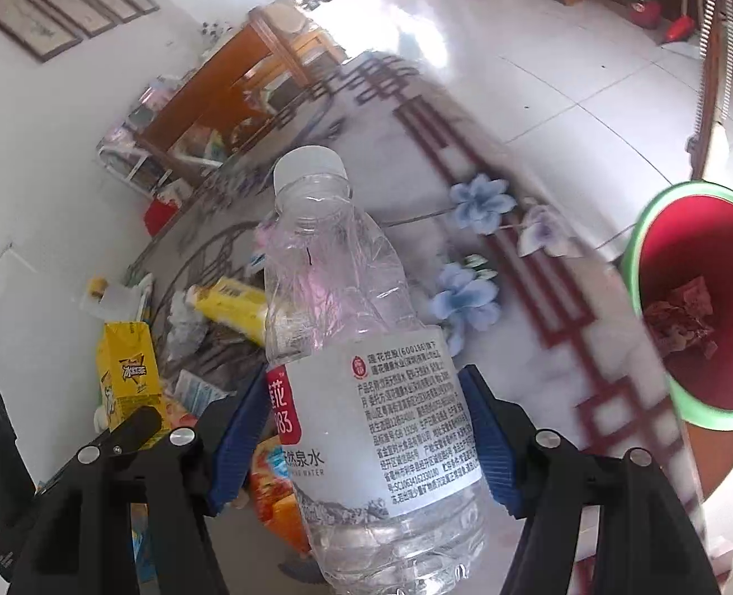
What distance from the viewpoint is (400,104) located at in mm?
407

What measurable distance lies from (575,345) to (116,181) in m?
1.35

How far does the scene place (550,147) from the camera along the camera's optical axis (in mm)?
1095

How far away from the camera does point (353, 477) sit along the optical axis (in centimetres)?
8.7

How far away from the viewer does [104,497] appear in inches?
2.16

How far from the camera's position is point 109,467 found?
0.211 ft

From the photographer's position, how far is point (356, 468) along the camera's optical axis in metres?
0.09

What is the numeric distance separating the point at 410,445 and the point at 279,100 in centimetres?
76.8

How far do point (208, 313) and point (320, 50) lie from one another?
6.266ft

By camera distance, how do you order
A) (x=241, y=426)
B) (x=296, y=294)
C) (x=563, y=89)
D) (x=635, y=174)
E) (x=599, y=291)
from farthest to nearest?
(x=563, y=89), (x=635, y=174), (x=599, y=291), (x=296, y=294), (x=241, y=426)

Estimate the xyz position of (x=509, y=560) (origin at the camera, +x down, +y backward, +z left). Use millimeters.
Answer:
(173, -162, -93)

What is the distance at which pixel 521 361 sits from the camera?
0.706 feet

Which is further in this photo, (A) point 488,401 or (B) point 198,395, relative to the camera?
(B) point 198,395

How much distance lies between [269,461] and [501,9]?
2.77 metres

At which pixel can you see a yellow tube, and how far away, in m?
(230,305), 0.313 m

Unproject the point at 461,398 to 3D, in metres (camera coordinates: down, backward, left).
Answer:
(0.032, -0.105, -0.030)

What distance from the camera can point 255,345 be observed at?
14.68 inches

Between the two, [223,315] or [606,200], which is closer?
[223,315]
